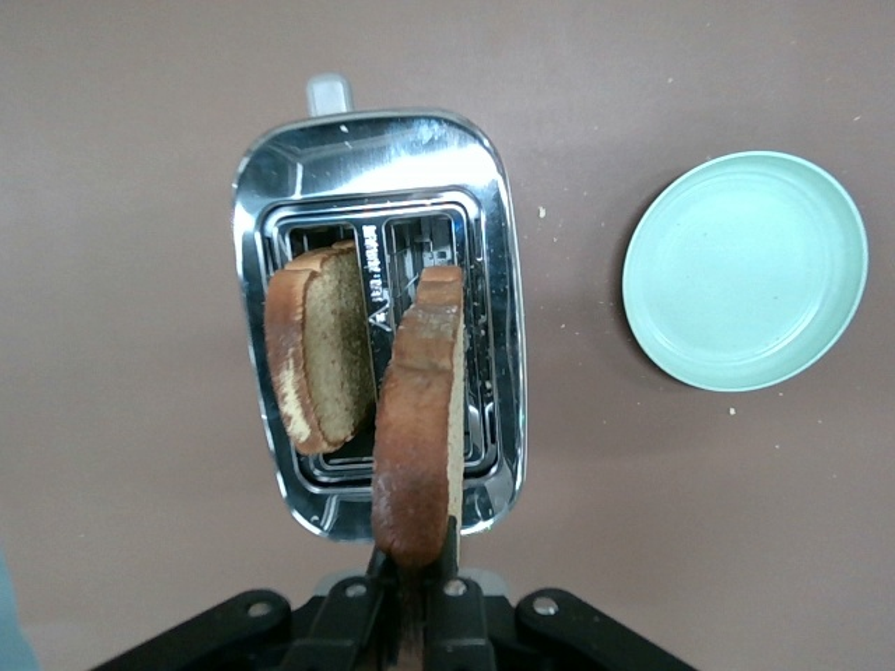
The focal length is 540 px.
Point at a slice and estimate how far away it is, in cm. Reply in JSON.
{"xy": [315, 315], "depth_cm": 26.8}
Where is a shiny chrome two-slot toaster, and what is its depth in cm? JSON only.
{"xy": [409, 182], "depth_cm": 27.8}
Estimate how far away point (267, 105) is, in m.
0.443
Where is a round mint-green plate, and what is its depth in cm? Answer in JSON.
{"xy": [744, 280], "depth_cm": 46.2}
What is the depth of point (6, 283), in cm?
48.0
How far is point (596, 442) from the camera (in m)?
0.506
